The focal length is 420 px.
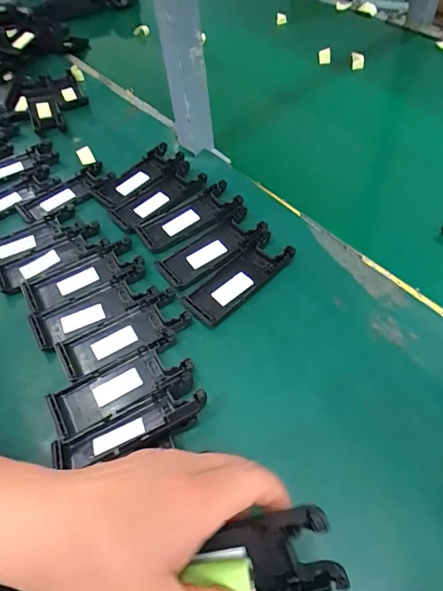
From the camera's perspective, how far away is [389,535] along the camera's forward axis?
0.258 meters

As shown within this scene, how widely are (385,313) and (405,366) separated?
0.154 feet

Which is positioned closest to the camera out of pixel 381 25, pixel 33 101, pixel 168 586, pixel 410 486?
pixel 168 586

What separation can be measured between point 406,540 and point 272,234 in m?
0.252

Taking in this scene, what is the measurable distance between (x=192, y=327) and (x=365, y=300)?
14.5 centimetres

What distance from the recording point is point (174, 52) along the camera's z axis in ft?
1.364

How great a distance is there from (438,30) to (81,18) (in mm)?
672

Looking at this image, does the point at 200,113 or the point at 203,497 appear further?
the point at 200,113

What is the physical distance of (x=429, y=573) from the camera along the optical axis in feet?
0.796

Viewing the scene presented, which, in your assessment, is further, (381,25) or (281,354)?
(381,25)

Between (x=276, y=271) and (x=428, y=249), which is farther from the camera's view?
(x=428, y=249)

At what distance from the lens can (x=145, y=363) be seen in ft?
1.074

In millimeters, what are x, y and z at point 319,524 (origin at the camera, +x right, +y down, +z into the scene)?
(43, 101, 186)

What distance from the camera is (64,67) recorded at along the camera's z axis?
2.137 ft

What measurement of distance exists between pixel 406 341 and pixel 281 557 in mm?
190

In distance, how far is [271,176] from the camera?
2.427 ft

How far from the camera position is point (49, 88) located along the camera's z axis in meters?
0.594

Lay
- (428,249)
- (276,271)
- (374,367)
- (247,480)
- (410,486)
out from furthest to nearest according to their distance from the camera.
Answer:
(428,249)
(276,271)
(374,367)
(410,486)
(247,480)

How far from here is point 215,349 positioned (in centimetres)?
33.6

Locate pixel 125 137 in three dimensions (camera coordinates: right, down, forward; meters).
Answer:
(-0.124, -0.204, 0.545)

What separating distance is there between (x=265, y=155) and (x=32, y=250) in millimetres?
426

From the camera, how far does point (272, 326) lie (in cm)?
33.9

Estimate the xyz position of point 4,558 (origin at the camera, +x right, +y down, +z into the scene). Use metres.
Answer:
(-0.087, 0.105, 0.168)
